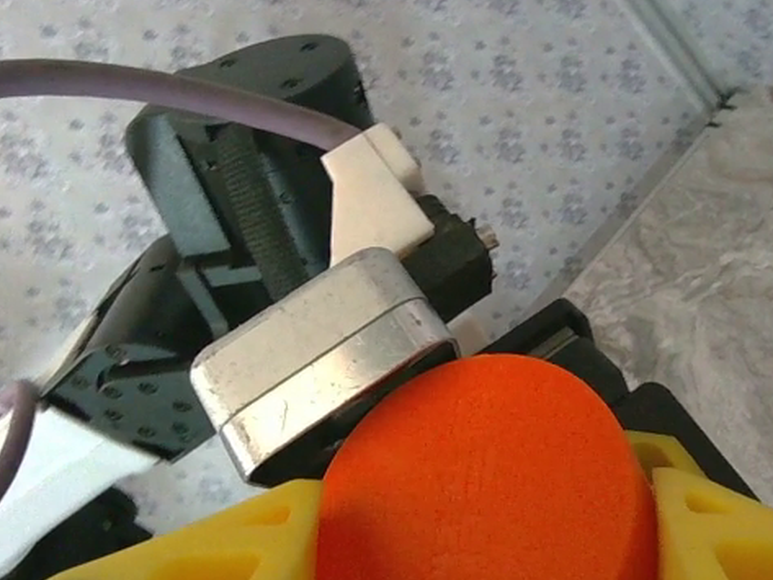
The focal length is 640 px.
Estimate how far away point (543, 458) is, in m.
0.084
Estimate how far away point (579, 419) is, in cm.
8.7
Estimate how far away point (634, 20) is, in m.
0.794
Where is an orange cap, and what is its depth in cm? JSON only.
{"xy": [486, 530], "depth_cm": 7.8}
